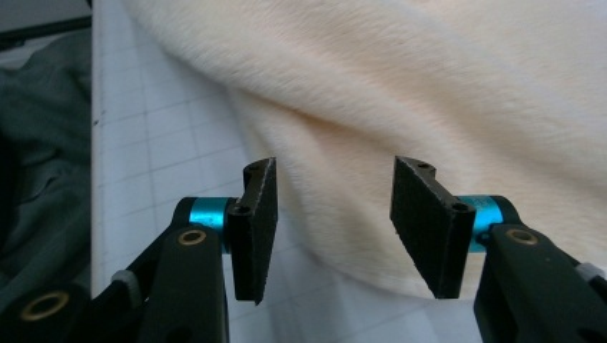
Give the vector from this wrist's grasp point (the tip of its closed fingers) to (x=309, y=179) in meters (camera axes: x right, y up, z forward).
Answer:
(-0.006, 0.003, 0.016)

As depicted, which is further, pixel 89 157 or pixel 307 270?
pixel 89 157

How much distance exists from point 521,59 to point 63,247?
31.1 cm

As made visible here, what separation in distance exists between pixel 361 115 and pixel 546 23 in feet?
0.521

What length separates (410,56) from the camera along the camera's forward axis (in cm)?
15.2

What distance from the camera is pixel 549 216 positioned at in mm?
135

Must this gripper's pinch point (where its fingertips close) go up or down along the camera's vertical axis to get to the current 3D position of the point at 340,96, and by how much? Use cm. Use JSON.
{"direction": "up", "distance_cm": 4.1}

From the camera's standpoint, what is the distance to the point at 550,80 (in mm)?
175

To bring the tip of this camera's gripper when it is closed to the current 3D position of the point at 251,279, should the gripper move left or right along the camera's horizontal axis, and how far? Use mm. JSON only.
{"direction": "left", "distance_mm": 21}

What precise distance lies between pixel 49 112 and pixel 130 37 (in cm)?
12.5

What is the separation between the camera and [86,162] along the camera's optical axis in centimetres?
25.3

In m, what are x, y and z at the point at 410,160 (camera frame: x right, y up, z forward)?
(0.033, 0.003, 0.096)

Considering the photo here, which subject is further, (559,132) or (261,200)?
(559,132)

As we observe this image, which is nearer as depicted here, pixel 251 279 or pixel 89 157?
pixel 251 279

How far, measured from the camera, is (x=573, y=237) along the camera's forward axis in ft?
0.427

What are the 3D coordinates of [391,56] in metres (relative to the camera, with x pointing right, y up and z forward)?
(0.044, 0.057, 0.154)

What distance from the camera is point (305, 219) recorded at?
13.4 centimetres

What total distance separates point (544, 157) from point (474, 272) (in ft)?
0.258

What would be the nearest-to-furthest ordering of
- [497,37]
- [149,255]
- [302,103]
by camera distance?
[149,255], [302,103], [497,37]

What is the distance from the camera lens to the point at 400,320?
0.382 ft

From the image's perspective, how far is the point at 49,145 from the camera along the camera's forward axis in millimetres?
256

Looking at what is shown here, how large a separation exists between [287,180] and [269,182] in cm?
3.9

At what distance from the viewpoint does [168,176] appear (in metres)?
0.150

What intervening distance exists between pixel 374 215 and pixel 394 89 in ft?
0.215

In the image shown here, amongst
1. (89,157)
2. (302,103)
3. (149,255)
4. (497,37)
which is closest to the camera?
(149,255)

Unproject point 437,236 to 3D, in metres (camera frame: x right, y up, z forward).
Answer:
(0.032, -0.016, 0.075)

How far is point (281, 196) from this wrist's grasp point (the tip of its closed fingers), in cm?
2.6
